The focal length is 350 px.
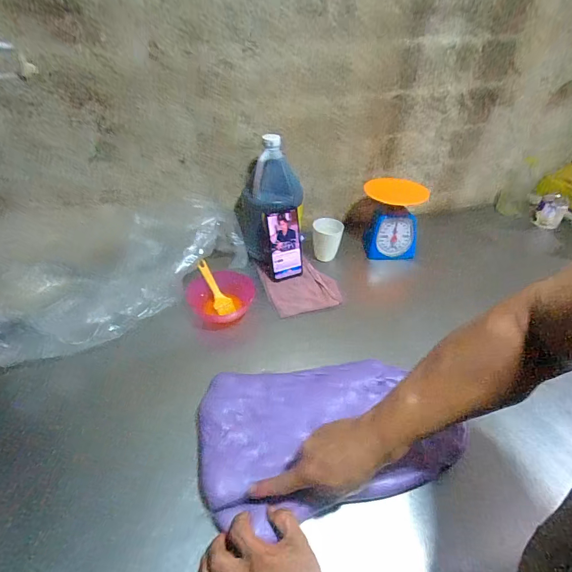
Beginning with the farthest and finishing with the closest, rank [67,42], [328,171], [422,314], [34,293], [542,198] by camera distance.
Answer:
[542,198], [328,171], [422,314], [34,293], [67,42]

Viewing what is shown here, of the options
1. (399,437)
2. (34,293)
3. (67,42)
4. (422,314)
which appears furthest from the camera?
(422,314)

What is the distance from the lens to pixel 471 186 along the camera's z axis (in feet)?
3.752

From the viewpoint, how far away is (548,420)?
0.590 metres

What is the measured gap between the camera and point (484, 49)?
0.843 m

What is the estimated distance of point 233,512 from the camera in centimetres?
46.7

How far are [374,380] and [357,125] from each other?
2.056ft

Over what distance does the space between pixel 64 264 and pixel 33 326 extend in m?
0.189

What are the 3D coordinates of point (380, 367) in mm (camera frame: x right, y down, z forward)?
(169, 147, 636)

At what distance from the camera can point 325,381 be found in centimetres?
61.9

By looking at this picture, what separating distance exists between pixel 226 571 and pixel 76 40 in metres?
0.828

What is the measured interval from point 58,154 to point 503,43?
1045mm

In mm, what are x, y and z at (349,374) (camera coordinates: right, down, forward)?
(113, 157, 626)

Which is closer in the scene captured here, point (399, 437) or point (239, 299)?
point (399, 437)

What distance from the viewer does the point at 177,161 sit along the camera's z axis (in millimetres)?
809

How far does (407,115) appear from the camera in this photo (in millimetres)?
893

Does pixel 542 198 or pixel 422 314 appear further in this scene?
pixel 542 198

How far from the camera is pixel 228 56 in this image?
68.9 cm

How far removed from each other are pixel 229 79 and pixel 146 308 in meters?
0.496

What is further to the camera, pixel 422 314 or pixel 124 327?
pixel 422 314

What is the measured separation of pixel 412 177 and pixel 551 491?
2.682 feet

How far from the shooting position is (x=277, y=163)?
0.800 metres

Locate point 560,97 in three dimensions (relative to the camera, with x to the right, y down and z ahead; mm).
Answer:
(796, -547, 1027)
